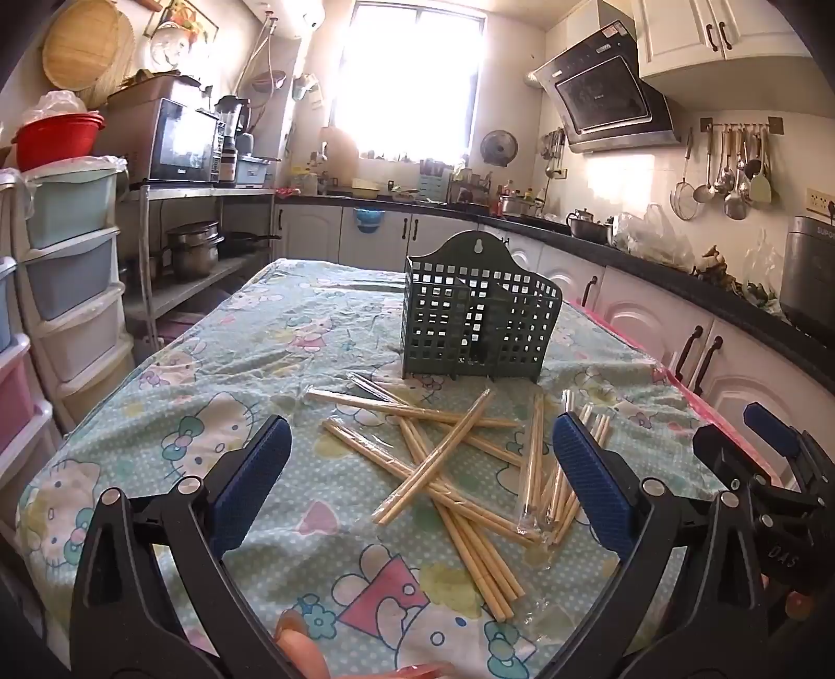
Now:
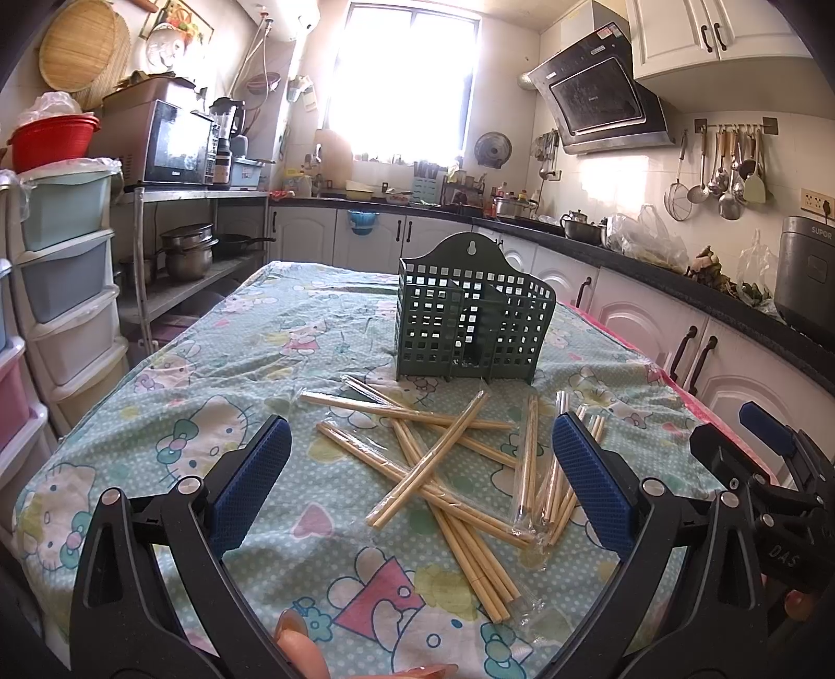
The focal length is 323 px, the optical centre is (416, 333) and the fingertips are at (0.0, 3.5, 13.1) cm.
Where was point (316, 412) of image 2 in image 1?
[321, 409]
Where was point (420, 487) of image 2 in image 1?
[426, 484]
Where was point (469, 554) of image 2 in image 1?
[474, 552]
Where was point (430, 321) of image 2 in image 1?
[437, 319]
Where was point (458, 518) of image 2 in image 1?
[464, 516]
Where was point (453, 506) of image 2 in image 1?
[459, 504]
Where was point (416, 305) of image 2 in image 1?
[423, 303]
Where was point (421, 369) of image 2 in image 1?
[427, 366]
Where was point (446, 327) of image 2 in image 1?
[452, 325]
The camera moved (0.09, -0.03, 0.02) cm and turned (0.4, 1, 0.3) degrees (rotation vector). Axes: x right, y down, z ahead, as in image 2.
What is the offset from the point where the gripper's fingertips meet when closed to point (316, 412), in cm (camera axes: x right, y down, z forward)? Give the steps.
In image 1: (321, 409)
Lens distortion: small
Without the rotation = (321, 409) rotated by (-0.4, -1, -0.3) degrees = (315, 412)
Shift in x = 315 - 316 = -1 px, too small to triangulate
Depth ~ 27.7 cm
Right of the camera ~ -9.1 cm
Down from the camera ~ 7.2 cm
Offset = (right, down, depth) - fingertips = (-9.1, 7.2, 27.7) - (0.0, 3.5, 13.1) = (-9.1, 3.7, 14.6) cm
Between the fingers? no
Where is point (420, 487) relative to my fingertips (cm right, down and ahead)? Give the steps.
In image 1: (426, 484)
Lens distortion: small
Without the rotation = (426, 484) rotated by (-0.4, -1, -0.3) degrees = (421, 487)
Shift in x = 421 - 420 = 1 px, too small to triangulate
Depth ~ 20.0 cm
Right of the camera ~ 0.3 cm
Down from the camera ~ 10.4 cm
Offset = (right, down, depth) - fingertips = (0.3, 10.4, 20.0) - (0.0, 3.5, 13.1) = (0.3, 6.9, 6.9) cm
Between the fingers? no
